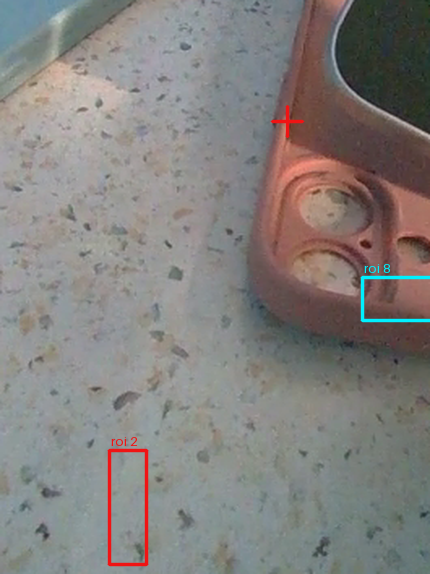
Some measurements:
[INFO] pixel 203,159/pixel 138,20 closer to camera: pixel 203,159
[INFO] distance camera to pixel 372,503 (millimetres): 93
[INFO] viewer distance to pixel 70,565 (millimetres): 88
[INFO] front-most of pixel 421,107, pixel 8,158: pixel 421,107
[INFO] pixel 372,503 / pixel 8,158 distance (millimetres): 96
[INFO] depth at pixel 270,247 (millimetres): 112
